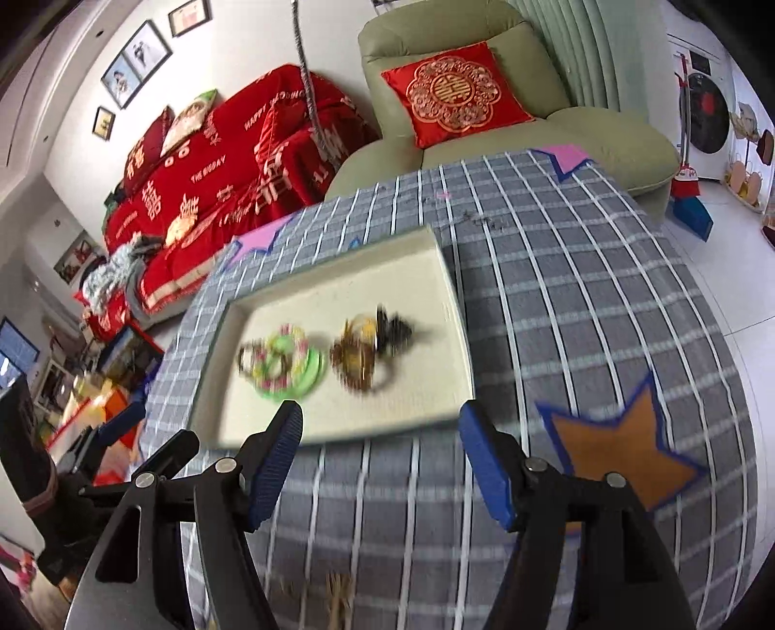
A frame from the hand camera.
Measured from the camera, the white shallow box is 12.2 in away.
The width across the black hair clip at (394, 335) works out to 1.2 in.
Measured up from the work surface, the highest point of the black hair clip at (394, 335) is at 1.0 in.
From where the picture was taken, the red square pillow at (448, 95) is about 27.8 in away.
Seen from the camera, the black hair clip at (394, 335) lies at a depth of 9.7 in.
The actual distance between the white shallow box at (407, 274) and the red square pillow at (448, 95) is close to 32.1 in.
